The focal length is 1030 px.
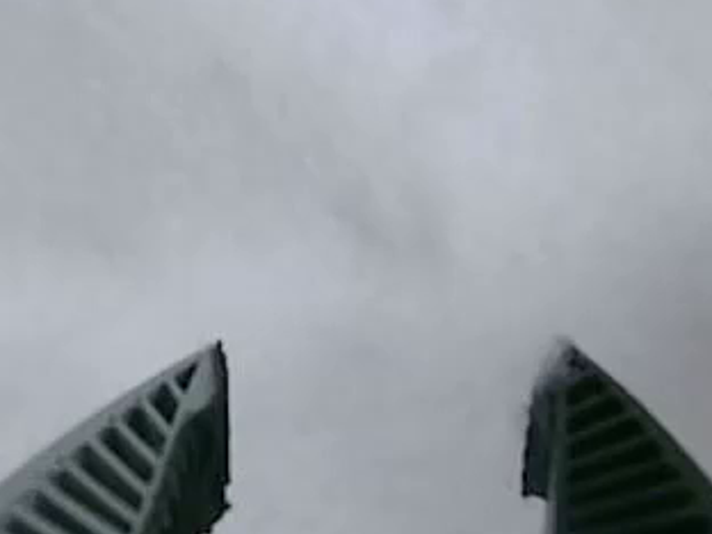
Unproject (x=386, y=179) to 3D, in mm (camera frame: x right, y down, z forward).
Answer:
(4, -13, 148)

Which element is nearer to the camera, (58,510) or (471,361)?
(58,510)

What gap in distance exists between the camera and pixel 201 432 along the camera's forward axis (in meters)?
0.115

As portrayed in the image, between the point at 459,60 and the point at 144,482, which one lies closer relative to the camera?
the point at 144,482

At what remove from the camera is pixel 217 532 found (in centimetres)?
15.2

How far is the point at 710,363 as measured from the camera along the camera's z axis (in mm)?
159

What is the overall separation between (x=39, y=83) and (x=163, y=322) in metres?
0.038

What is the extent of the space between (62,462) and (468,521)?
73mm

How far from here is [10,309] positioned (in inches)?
5.63

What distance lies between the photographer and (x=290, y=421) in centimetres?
15.1

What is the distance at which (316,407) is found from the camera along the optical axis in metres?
0.152

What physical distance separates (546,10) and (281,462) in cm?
7.6

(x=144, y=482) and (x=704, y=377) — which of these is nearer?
(x=144, y=482)

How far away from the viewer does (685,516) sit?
0.328 ft

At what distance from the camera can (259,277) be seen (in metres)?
0.147

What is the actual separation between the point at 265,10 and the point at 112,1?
0.070ft

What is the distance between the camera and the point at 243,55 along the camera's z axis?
0.142m

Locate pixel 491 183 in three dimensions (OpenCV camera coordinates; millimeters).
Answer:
(20, -12, 150)

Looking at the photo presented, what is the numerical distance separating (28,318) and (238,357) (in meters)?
0.030

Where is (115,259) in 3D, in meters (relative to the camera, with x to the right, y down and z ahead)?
(-0.034, -0.001, 0.144)
